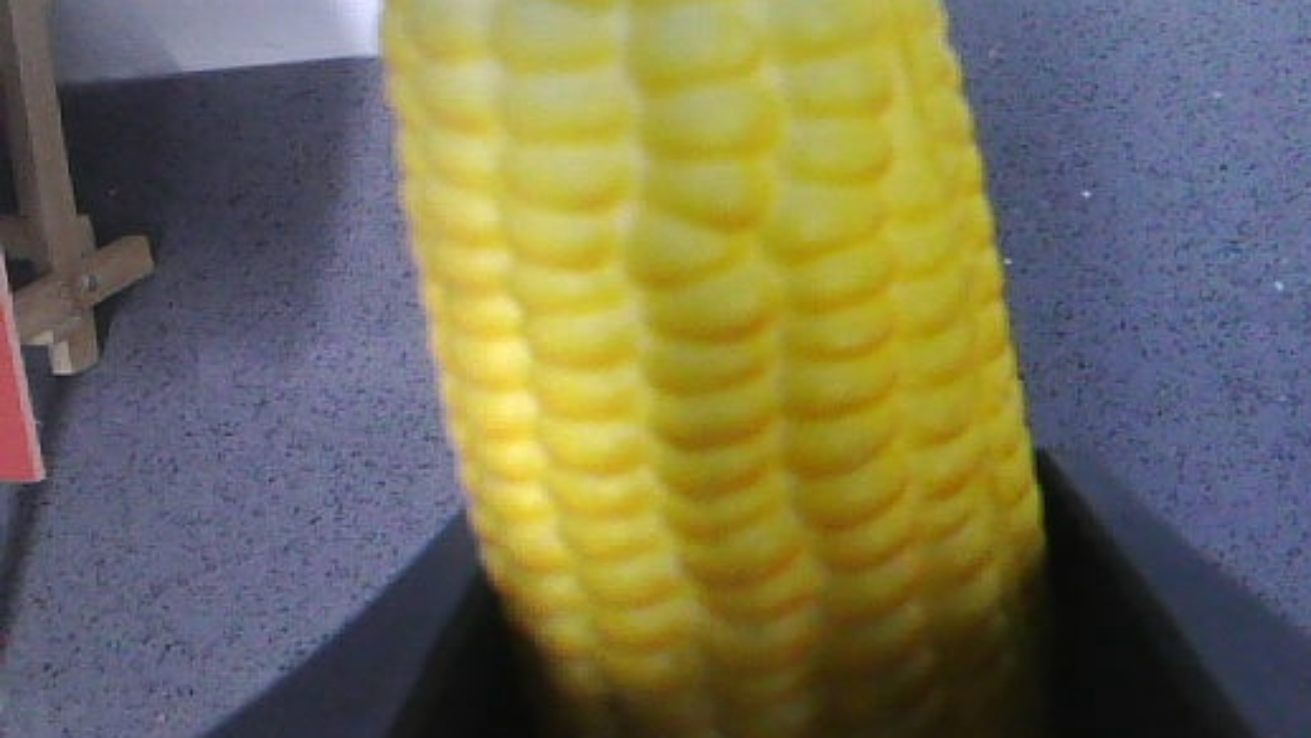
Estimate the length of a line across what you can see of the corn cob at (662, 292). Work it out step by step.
Actual size: about 4.2 cm
Opposite edges: (431, 330), (994, 238)
Size in the image = sqrt((994 - 431)^2 + (330 - 238)^2) = 570 px
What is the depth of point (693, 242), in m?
0.080
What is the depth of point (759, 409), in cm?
8.4
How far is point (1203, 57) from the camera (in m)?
0.512
